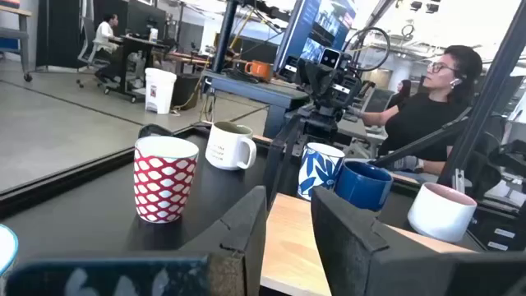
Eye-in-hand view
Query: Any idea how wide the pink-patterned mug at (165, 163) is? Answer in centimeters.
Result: 7.7 centimeters
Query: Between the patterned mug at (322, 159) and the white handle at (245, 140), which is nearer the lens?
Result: the patterned mug
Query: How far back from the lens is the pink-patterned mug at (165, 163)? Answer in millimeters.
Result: 342 millimeters
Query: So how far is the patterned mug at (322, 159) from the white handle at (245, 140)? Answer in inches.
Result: 7.2 inches
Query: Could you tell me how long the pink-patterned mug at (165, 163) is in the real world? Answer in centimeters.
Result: 12.7 centimeters
